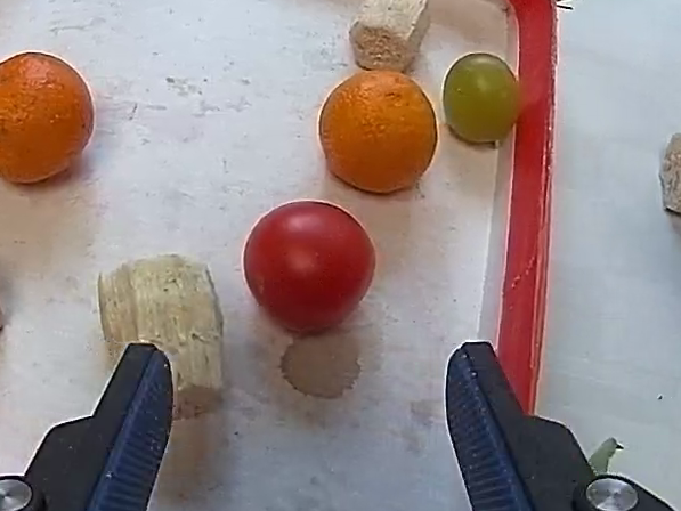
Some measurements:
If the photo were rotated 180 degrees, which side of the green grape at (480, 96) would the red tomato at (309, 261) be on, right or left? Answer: right
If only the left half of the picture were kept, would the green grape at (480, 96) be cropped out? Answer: yes
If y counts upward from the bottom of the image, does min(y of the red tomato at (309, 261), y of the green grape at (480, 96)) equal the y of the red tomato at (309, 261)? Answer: yes
